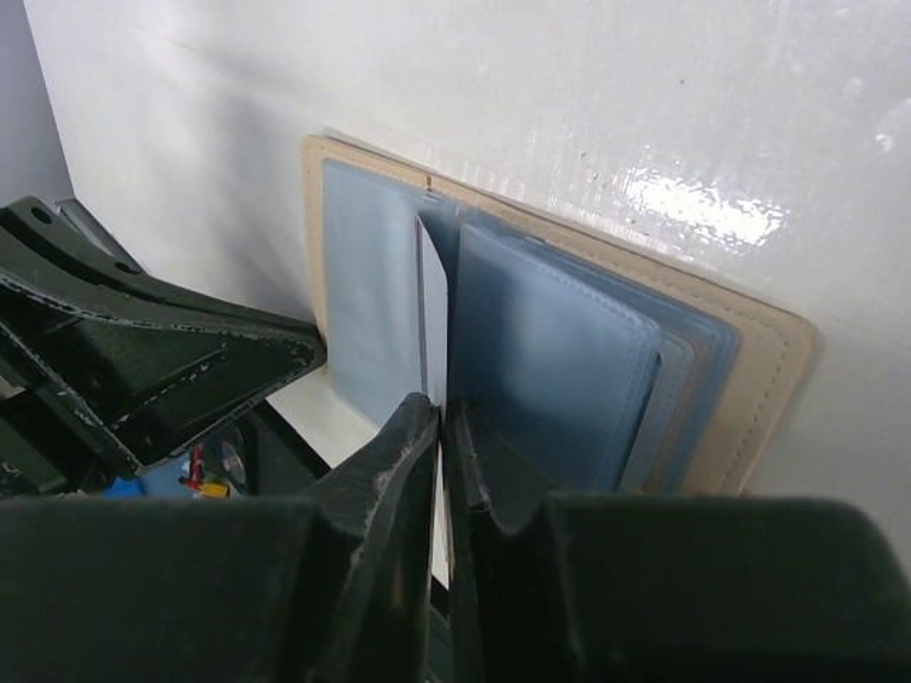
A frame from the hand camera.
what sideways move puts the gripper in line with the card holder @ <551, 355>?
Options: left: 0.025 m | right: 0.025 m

right: 0.025 m

